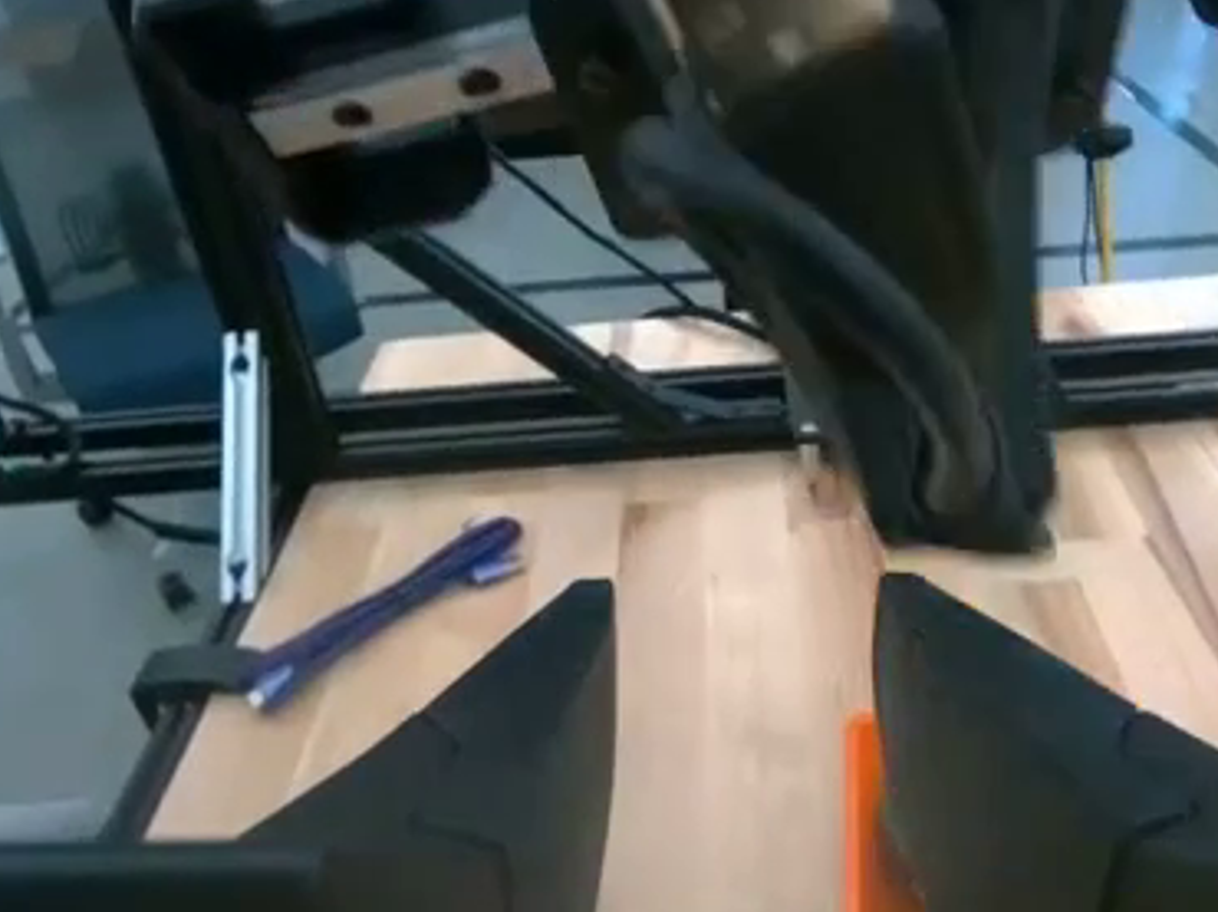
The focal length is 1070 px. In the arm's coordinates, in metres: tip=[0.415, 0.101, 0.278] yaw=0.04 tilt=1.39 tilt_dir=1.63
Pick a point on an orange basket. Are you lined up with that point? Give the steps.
Orange basket: pixel (860, 795)
Where the gripper would land if lowered straight down: below the picture
Offset right in the picture ≈ 0.037 m
Offset up in the picture ≈ 0.170 m
Picture right, in the arm's axes = (cos(yaw), sin(yaw)) = (cos(0.04), sin(0.04)) = (0.999, 0.040)
Picture up, in the arm's axes = (-sin(yaw), cos(yaw)) = (-0.040, 0.999)
Move = offset right * picture right + offset up * picture up = 0.037 * (0.999, 0.040) + 0.170 * (-0.040, 0.999) = (0.030, 0.171) m
Goal = tip + move = (0.415, 0.101) + (0.030, 0.171) = (0.445, 0.272) m
Length of the move = sqrt(0.030^2 + 0.171^2) = 0.174 m
Lined up (within 0.02 m)? 0.174 >= 0.02, so no
